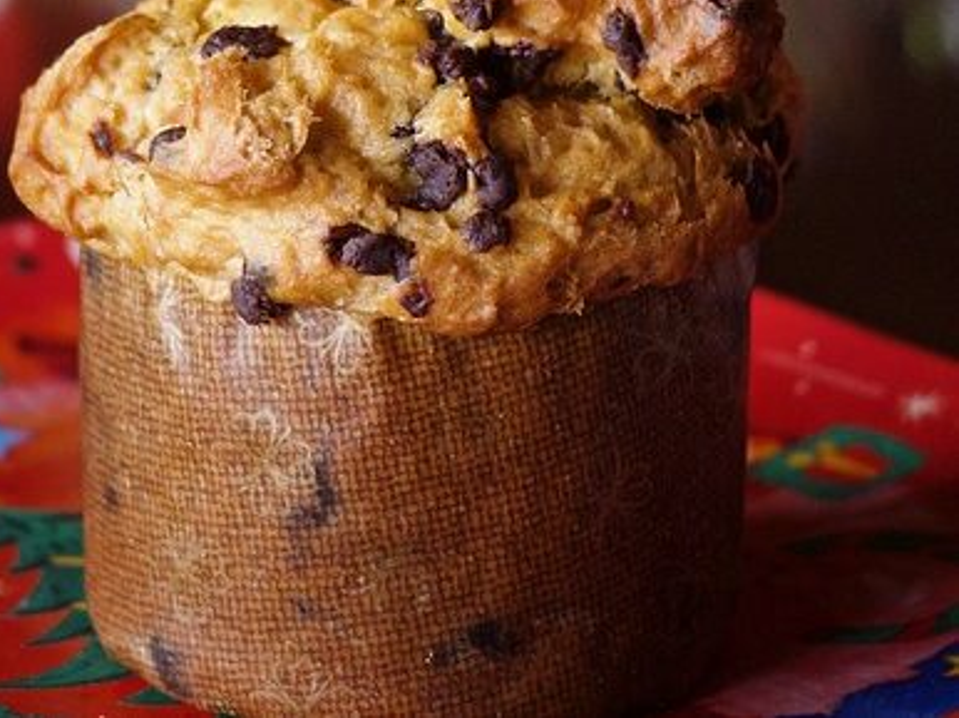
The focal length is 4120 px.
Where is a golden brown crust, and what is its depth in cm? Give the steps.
Position in the image: (431, 95)
Endpoints: (21, 140), (781, 58)
Size in the image = √((781 - 21)² + (140 - 58)²) = 764 px
True size ≈ 9.2 cm
Distance from the camera = focal length · true size / size in the image = 4120 · 9.2 / 764 = 49.6 cm
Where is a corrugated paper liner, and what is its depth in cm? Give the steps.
Position in the image: (416, 503)
Endpoints: (88, 498), (739, 503)
Size in the image = √((739 - 88)² + (503 - 498)²) = 651 px
True size ≈ 7.9 cm
Distance from the camera = focal length · true size / size in the image = 4120 · 7.9 / 651 = 50.0 cm
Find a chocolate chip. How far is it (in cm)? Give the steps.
Position in the image: (368, 249)
Endpoints: (324, 239), (411, 262)
Size in the image = √((411 - 324)² + (262 - 239)²) = 90 px
True size ≈ 1.1 cm
Distance from the camera = focal length · true size / size in the image = 4120 · 1.1 / 90 = 50.4 cm
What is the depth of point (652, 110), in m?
0.501
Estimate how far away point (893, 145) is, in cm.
70.6
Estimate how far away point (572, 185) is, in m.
0.491
